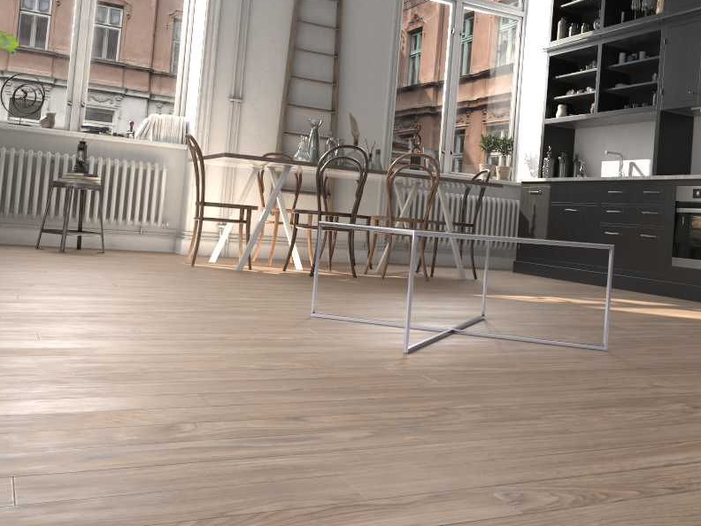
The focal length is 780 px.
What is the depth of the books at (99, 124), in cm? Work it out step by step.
Edge pixels: (82, 123), (113, 126)
Real size ≈ 25.8 cm
Size in the image = √((113 − 82)² + (126 − 123)²) = 31 px
Distance = focal length × real size ÷ size in the image = 780 × 25.8 ÷ 31 = 649.2 cm
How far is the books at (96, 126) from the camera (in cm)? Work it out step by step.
Edge pixels: (82, 124), (111, 127)
Real size ≈ 24.8 cm
Size in the image = √((111 − 82)² + (127 − 124)²) = 29 px
Distance = focal length × real size ÷ size in the image = 780 × 24.8 ÷ 29 = 667.0 cm
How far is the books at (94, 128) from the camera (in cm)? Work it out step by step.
Edge pixels: (81, 126), (112, 129)
Real size ≈ 26.4 cm
Size in the image = √((112 − 81)² + (129 − 126)²) = 31 px
Distance = focal length × real size ÷ size in the image = 780 × 26.4 ÷ 31 = 664.3 cm
